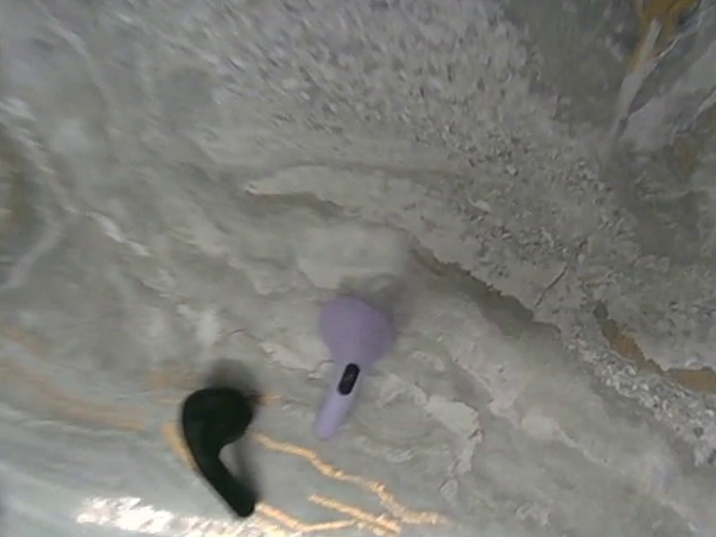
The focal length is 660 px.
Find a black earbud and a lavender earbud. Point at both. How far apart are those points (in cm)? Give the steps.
Black earbud: at (218, 438), depth ≈ 14.9 cm
Lavender earbud: at (347, 353), depth ≈ 14.4 cm
Gap in the image plane ≈ 3.5 cm
Depth gap = 14.9 - 14.4 = 0.5 cm
Straight-line distance = √(gap in the image plane² + depth gap²) = √(3.5² + 0.5²) = 3.5 cm
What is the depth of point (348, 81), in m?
0.139
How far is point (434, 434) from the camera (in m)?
0.152
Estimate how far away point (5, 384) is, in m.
0.163
